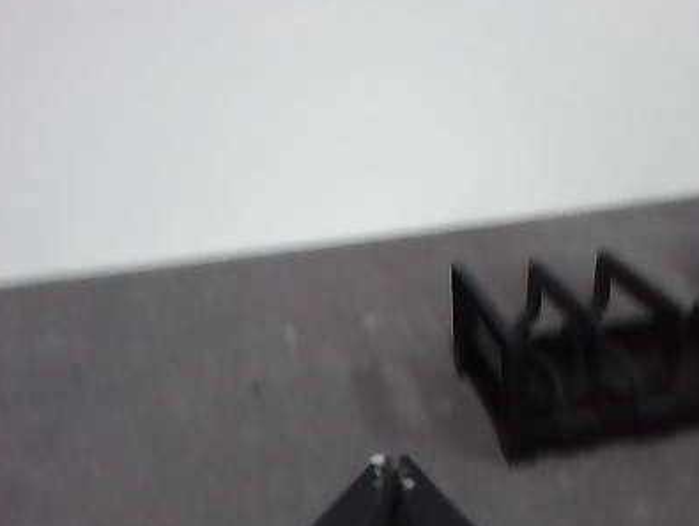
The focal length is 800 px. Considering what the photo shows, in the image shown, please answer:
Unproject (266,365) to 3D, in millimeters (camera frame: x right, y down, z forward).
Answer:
(-60, 74, 581)

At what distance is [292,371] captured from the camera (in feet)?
1.865

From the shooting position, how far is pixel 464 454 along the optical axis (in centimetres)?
45.7

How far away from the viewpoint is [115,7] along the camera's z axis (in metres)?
0.720

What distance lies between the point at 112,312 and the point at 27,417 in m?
0.164

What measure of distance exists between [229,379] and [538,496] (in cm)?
24.2

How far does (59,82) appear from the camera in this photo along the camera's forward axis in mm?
733

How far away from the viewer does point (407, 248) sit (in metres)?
0.782

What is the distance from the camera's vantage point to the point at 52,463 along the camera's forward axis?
1.602 ft

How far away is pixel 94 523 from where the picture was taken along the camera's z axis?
431 millimetres

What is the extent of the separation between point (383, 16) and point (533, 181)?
0.229 meters

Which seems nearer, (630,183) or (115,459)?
(115,459)

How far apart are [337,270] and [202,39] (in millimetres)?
235

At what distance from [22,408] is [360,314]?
0.838 feet

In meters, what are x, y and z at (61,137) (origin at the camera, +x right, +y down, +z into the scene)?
(-0.257, -0.111, 0.748)

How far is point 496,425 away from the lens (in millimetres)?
476

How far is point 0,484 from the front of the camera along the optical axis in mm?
473

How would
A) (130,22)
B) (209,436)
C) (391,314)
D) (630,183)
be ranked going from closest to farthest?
1. (209,436)
2. (391,314)
3. (130,22)
4. (630,183)

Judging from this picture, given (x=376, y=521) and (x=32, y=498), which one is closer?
(x=376, y=521)

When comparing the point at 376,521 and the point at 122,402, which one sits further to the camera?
the point at 122,402

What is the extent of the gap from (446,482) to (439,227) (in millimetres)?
428

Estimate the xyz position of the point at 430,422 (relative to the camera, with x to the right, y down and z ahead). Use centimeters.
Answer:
(5.0, 9.9, 49.1)

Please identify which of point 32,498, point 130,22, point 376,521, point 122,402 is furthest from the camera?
point 130,22
